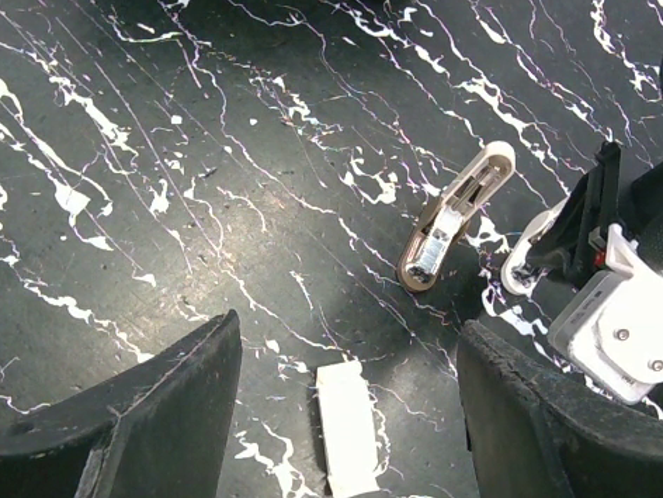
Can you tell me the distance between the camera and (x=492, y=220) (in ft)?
1.35

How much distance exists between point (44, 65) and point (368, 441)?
0.968 feet

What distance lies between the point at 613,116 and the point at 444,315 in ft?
0.85

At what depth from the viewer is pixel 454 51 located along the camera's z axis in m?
0.44

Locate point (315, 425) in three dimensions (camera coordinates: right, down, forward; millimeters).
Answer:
(-10, 107, 332)

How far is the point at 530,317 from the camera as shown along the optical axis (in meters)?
0.40

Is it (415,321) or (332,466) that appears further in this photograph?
(415,321)

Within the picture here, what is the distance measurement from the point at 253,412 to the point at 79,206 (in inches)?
6.13

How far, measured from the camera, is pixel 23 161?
0.32m

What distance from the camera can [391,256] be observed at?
37.6 centimetres

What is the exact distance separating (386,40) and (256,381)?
0.27 m

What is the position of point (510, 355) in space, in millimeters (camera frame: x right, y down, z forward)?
(37, 22, 111)

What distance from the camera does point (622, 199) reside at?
26.5 centimetres

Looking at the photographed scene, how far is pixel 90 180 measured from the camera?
32.5 cm

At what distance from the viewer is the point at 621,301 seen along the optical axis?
0.690 feet

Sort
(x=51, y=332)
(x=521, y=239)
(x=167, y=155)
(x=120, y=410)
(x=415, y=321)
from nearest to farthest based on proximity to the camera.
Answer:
(x=120, y=410) → (x=51, y=332) → (x=167, y=155) → (x=415, y=321) → (x=521, y=239)

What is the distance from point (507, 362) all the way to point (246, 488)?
24.9 centimetres

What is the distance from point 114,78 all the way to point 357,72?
165 mm

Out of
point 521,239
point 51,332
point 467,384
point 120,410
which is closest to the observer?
point 120,410

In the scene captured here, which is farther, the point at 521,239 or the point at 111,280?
the point at 521,239

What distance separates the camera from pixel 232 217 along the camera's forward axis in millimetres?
347

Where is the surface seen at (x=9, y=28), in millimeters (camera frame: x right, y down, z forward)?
(-190, -130, 332)
